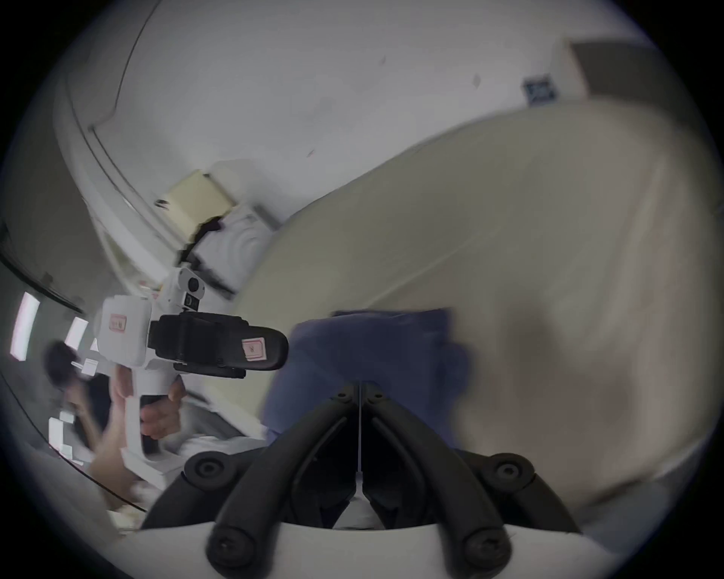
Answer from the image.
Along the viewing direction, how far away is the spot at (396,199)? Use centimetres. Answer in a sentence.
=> It's 44.1 centimeters away.
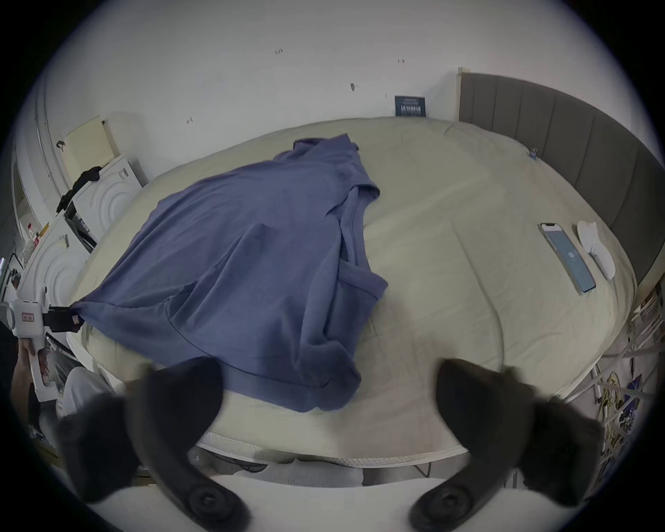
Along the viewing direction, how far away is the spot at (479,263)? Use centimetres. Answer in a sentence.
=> It's 18.5 centimeters away.
